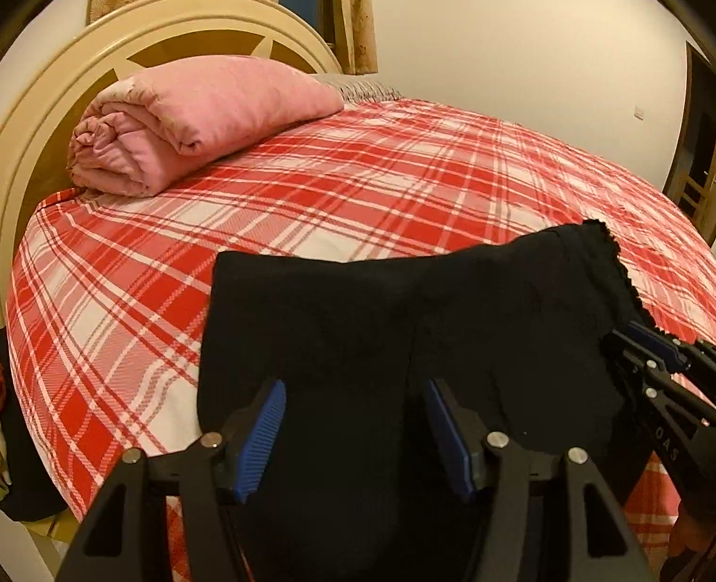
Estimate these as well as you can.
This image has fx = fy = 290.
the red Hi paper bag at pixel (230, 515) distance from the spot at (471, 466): no red Hi paper bag visible
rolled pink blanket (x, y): (190, 124)
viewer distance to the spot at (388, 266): 7 in
